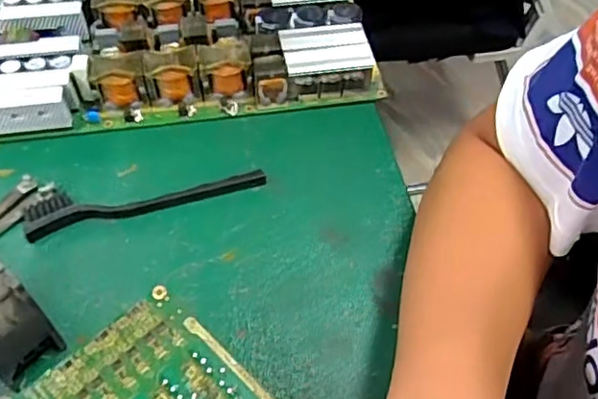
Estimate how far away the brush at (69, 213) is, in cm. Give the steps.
Opposite edges: (24, 226), (259, 169)
True size parallel to the image plane ≈ 17.6 cm
Size in pixels = √((259 - 24)² + (226 - 169)²) = 242 px
Focal length ≈ 600 px
Depth = focal length × true size / size in pixels = 600 × 17.6 / 242 = 43.6 cm
